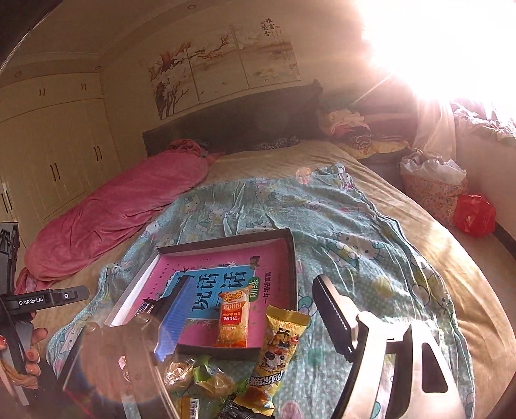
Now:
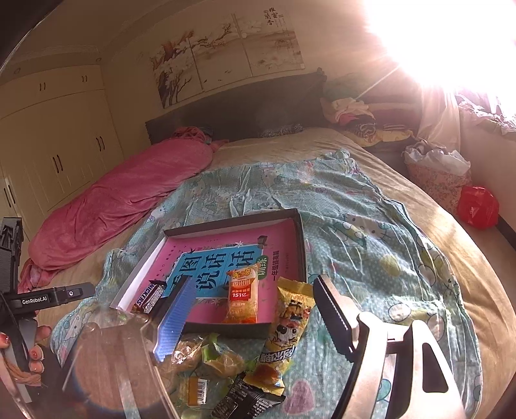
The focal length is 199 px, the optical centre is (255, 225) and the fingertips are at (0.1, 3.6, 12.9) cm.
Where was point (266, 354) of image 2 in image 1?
[255, 378]
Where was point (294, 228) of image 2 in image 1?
[286, 248]
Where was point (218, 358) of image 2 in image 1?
[209, 379]
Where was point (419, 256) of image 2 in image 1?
[413, 275]
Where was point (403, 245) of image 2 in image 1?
[397, 264]
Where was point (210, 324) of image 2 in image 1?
[201, 347]
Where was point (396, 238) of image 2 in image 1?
[390, 258]
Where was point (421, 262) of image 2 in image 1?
[415, 281]
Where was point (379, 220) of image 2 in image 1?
[372, 239]
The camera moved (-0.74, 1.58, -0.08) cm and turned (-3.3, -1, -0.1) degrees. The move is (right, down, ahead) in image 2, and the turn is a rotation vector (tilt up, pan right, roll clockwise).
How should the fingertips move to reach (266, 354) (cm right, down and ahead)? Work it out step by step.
In image 1: (255, 378)
Lens distortion: too large to triangulate
Estimated depth: about 15.0 cm
Right of the camera: about 0.9 cm
Down from the camera: about 11.5 cm
From the fingertips = (right, down, depth) - fingertips = (0.9, 11.5, 15.0) - (0.1, 3.6, 12.9) = (0.8, 7.9, 2.1) cm
If I closed now, would that point be between the fingertips? no
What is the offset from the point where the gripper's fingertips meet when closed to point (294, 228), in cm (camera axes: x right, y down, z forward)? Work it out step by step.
In image 1: (286, 248)
Lens distortion: small
Corrected for the turn = (286, 248) rotated by (3.3, 1, 0.1) degrees = (289, 237)
Disparity in y = 237 - 228 = 9 px, too small to triangulate
Estimated depth: about 33.8 cm
Right of the camera = (x - centre x) * depth / focal length = (294 - 255) * 33.8 / 199 = 6.6 cm
Down from the camera = (y - centre y) * depth / focal length = (228 - 225) * 33.8 / 199 = 0.5 cm
From the fingertips = (right, down, depth) - fingertips = (6.6, 0.5, 33.8) - (0.1, 3.6, 12.9) = (6.5, -3.1, 20.9) cm
If I closed now, would that point be between the fingertips? no
